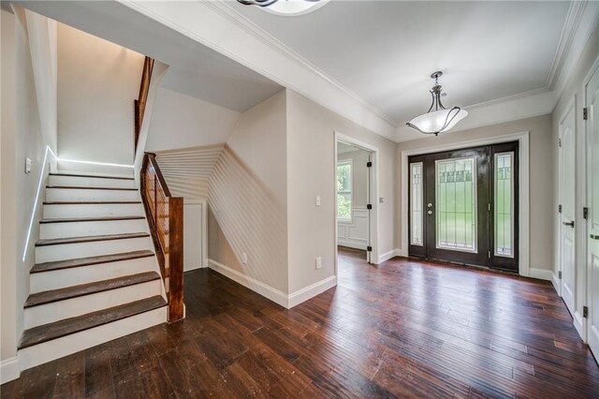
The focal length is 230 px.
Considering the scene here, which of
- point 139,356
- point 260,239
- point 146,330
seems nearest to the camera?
point 139,356

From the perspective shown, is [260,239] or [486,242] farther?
[486,242]

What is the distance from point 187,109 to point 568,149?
4.27 metres

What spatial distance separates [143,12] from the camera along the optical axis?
1524 millimetres

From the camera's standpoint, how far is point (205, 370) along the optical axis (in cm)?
158

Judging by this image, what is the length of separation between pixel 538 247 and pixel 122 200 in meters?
5.91

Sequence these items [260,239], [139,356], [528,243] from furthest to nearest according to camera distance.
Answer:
1. [528,243]
2. [260,239]
3. [139,356]

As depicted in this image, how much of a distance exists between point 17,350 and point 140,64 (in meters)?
4.13

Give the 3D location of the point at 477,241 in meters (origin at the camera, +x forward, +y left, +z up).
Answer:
(3.86, -3.01, -0.70)

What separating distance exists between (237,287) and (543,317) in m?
3.35

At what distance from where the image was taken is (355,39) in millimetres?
2178

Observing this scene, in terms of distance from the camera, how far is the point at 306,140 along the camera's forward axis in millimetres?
2711

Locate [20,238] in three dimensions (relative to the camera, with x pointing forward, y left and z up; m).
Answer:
(1.59, 1.94, -0.27)

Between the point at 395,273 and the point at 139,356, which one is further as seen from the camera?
the point at 395,273

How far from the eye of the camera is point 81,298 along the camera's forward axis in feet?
6.37

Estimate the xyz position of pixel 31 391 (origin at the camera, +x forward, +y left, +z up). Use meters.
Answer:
(1.39, 1.64, -1.17)

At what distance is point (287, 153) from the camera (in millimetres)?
2463

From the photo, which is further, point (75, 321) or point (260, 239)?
point (260, 239)

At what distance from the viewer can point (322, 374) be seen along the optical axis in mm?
1537

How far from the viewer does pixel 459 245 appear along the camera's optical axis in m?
4.05

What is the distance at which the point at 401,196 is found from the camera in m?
4.64

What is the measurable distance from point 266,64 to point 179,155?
1915mm

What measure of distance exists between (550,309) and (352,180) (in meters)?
3.84
